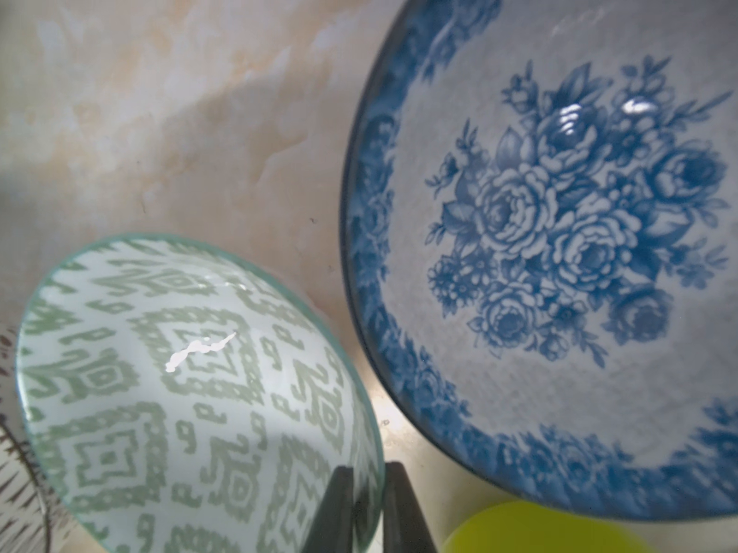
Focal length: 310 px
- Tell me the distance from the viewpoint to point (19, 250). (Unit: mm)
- 153 mm
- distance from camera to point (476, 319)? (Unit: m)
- 0.107 m
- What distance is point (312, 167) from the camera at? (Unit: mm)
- 119 mm
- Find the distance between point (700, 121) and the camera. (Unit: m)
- 0.091 m
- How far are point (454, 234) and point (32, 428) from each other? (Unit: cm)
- 16.5 cm
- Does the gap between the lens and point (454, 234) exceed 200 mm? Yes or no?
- No
